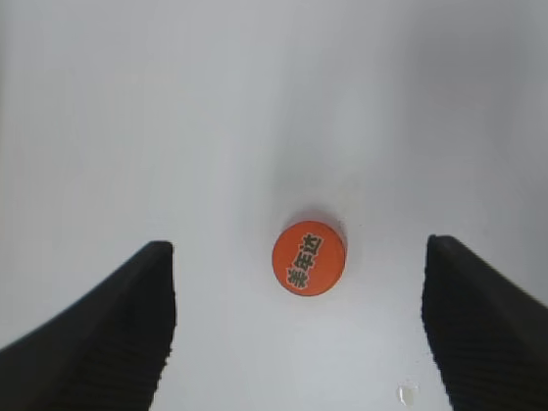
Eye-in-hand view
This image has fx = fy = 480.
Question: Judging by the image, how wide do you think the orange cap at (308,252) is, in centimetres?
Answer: 2.8 centimetres.

